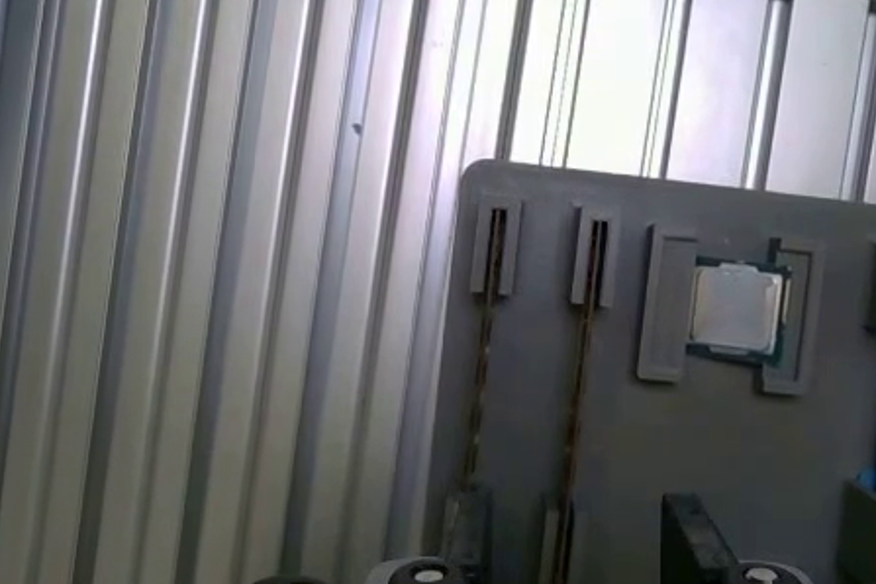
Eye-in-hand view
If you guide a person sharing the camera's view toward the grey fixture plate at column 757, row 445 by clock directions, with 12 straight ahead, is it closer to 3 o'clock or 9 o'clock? 3 o'clock
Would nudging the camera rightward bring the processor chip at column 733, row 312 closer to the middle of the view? yes
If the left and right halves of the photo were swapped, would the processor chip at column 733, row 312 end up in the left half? yes
